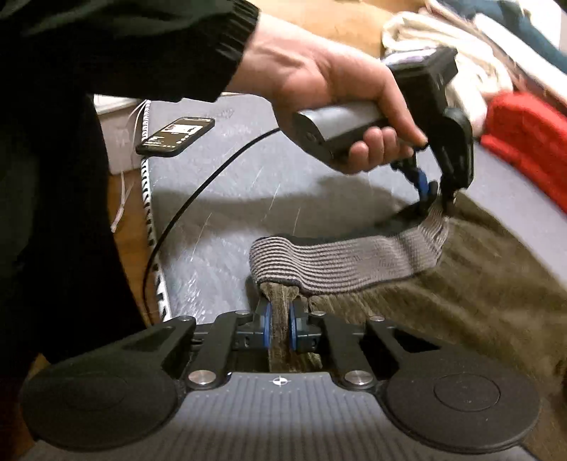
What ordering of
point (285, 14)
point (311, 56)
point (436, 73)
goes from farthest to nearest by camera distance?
point (285, 14), point (436, 73), point (311, 56)

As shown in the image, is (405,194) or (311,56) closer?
(311,56)

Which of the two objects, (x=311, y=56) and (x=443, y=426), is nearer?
(x=443, y=426)

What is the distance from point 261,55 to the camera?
15.3cm

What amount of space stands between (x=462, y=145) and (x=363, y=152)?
0.438 ft

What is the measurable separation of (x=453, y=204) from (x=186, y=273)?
337 mm

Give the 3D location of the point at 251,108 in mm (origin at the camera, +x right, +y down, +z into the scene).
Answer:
(-77, -341, 623)

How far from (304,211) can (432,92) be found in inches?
8.11

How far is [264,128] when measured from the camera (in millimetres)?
522

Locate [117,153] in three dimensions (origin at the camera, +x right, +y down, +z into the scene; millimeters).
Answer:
(-753, -404, 1007)

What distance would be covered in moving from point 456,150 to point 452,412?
0.927 ft

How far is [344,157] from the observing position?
0.202 meters

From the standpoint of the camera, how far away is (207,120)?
51.4 centimetres

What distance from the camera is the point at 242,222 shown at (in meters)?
0.302

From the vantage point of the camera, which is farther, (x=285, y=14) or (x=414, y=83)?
(x=285, y=14)

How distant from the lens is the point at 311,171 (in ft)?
1.328

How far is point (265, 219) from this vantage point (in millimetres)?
309

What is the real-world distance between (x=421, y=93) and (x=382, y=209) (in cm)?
17.3

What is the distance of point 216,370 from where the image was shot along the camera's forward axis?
0.060 meters

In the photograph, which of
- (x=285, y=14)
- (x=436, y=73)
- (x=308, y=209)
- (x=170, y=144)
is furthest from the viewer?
(x=285, y=14)

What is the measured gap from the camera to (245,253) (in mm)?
268

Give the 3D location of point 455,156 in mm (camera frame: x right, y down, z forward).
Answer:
(194, -94, 239)

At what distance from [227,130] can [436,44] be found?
3.164 feet
